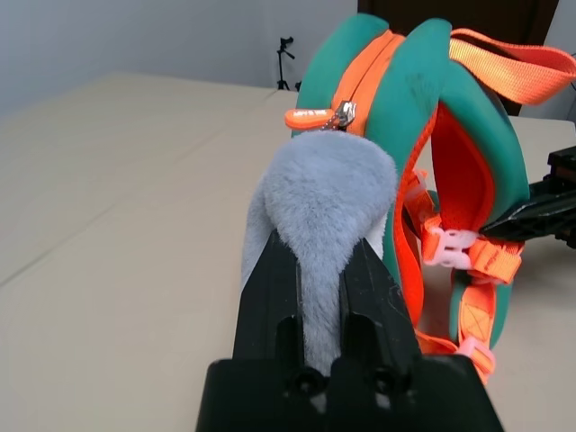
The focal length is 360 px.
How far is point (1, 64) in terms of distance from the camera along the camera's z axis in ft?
3.733

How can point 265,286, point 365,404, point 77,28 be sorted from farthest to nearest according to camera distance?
point 77,28, point 265,286, point 365,404

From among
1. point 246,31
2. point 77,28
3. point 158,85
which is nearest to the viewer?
point 158,85

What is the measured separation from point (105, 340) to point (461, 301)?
12.43 inches

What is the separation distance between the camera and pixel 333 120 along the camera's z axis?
177 millimetres

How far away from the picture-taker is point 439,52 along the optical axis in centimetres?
18.7

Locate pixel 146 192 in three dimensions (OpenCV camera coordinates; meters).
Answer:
(-0.215, -0.042, 0.533)

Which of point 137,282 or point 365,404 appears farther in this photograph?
point 137,282

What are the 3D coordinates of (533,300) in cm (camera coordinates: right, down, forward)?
(24.5, 8.1, 35.7)

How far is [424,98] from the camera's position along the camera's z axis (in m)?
0.182

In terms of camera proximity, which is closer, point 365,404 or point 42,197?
point 365,404

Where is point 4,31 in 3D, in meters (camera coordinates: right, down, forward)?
(-0.906, -0.602, 1.128)

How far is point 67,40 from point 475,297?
158.0 cm

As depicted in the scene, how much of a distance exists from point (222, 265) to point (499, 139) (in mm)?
305

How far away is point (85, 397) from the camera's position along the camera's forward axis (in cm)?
29.4

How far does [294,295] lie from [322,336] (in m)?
0.014

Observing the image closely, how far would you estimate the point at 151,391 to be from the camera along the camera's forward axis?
298 millimetres

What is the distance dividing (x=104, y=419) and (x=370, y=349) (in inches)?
11.53

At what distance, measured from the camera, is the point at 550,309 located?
1.139 ft

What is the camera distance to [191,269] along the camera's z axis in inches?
16.04

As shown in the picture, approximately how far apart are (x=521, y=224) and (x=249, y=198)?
349 mm

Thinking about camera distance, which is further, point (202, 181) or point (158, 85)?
point (158, 85)

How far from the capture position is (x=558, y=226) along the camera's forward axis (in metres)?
0.254
